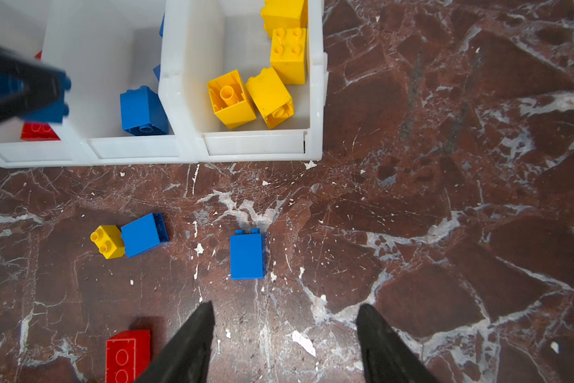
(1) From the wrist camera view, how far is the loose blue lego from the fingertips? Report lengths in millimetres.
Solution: 131 mm.
